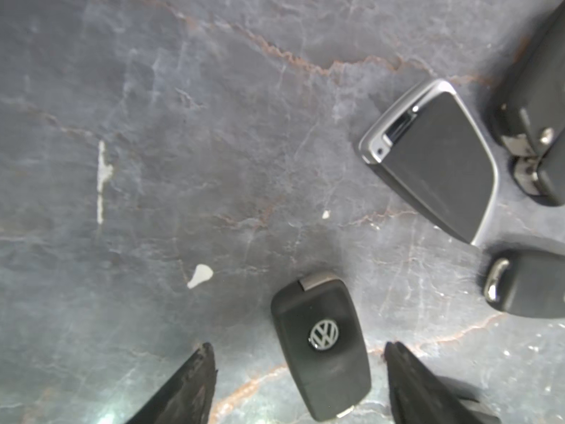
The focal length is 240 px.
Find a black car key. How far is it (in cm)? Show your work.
Position in the image: (313, 310)
Edges: (285, 358), (362, 334)
Size in pixels = √((362 - 285)² + (358 - 334)²) = 81 px
Physical size ≈ 3.3 cm
Distance from the camera = focal length · physical size / size in pixels = 240 · 3.3 / 81 = 9.8 cm
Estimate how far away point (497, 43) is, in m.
0.107
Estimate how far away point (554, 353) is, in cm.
16.9
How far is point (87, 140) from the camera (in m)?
0.077
